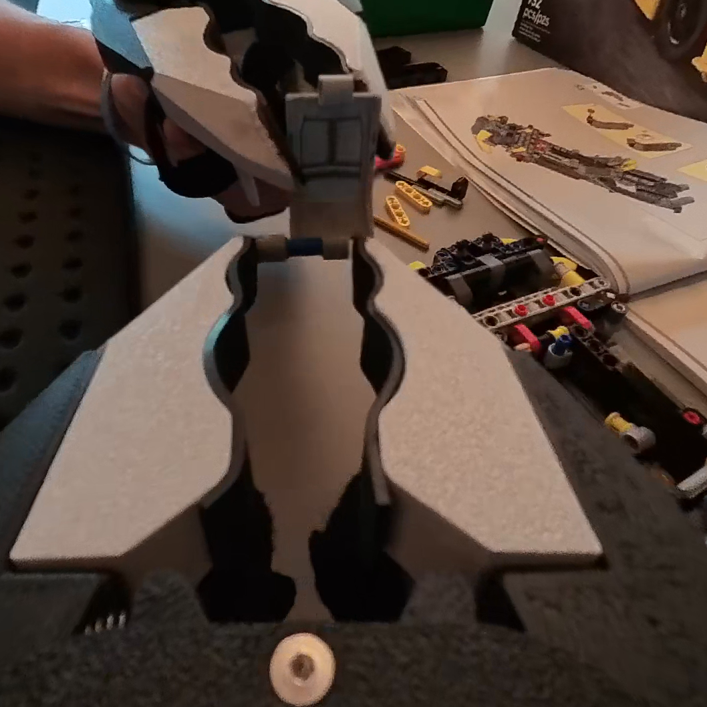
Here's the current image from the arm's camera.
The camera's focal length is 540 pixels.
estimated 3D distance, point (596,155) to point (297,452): 312 mm
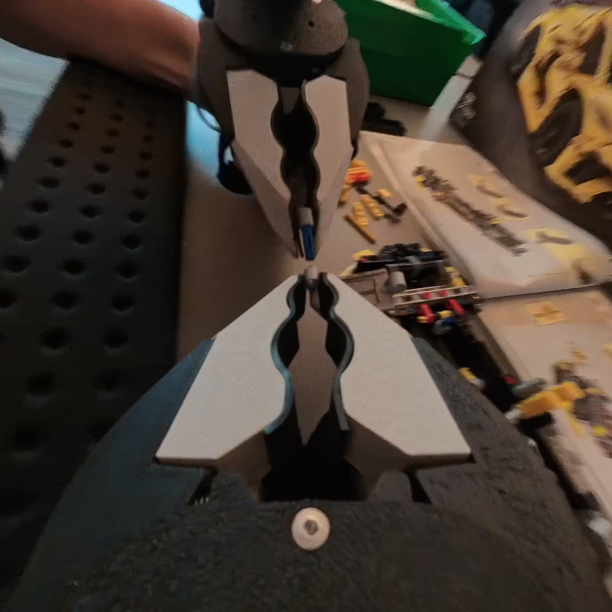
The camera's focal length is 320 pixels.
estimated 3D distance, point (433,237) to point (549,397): 193 mm
